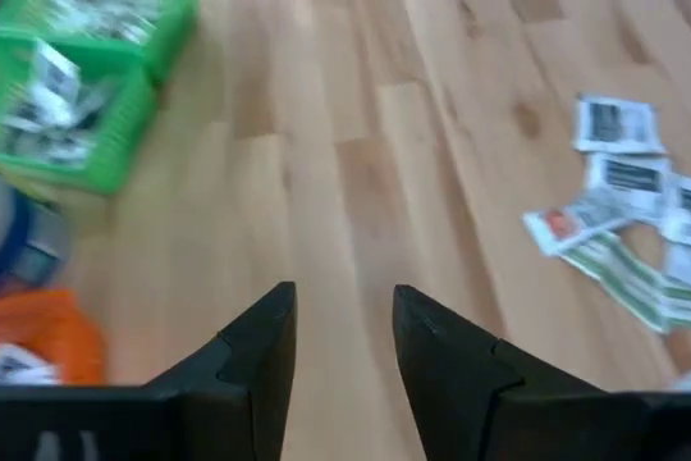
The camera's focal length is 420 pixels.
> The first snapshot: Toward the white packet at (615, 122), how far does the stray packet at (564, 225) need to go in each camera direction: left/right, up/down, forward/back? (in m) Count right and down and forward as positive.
[0.056, -0.079, 0.027]
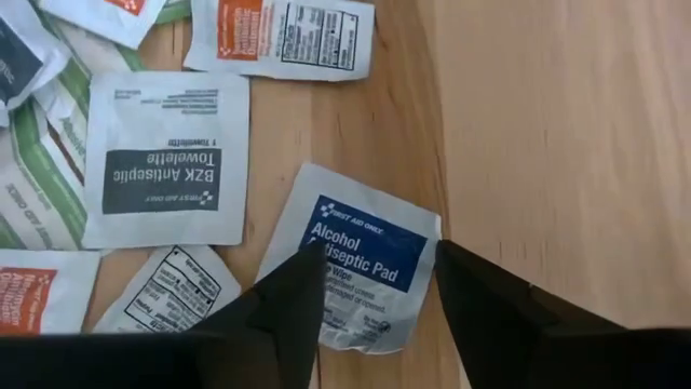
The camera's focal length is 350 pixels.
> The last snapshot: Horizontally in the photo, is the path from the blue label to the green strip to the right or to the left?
left
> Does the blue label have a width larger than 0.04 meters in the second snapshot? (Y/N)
N
